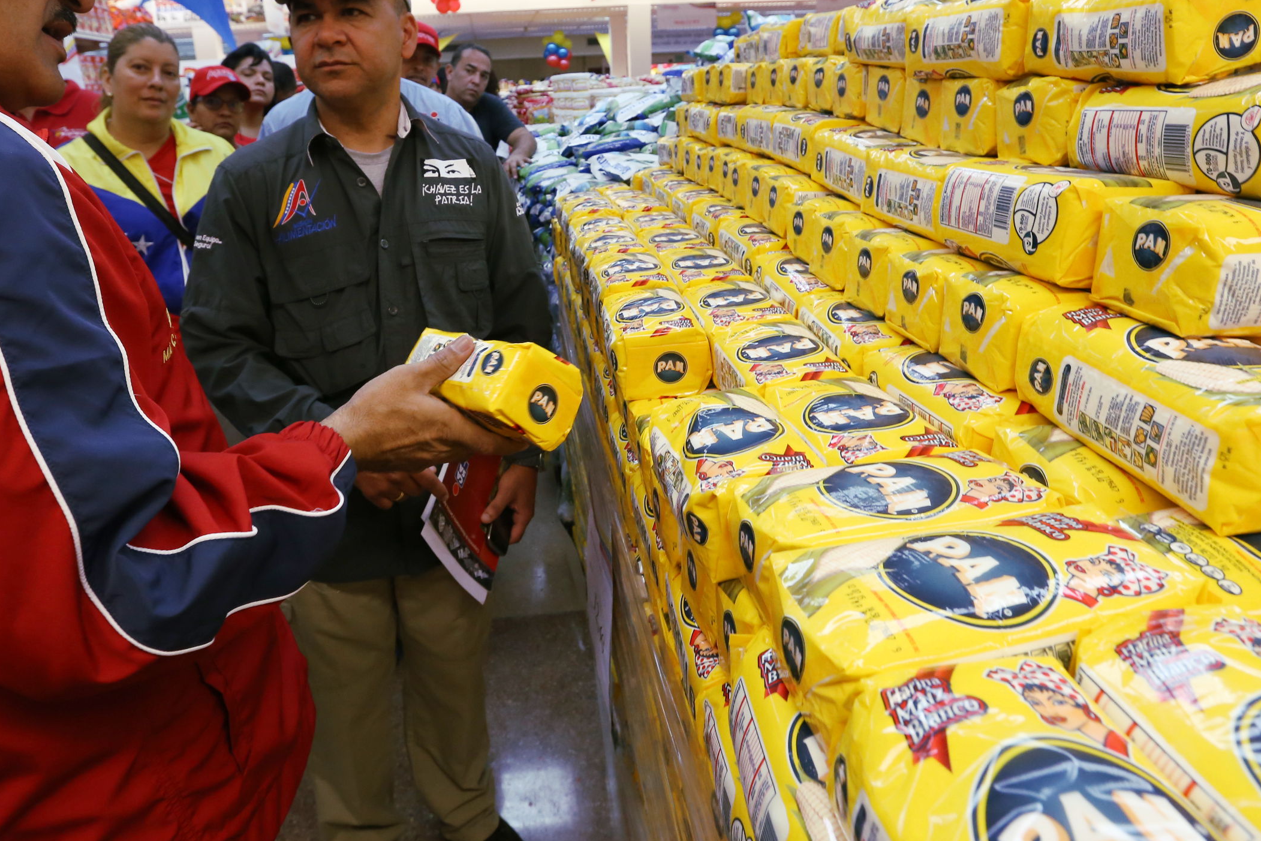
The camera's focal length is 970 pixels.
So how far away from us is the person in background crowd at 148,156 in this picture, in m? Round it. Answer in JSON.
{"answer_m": 2.4}
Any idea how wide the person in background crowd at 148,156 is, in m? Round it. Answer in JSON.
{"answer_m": 0.4}
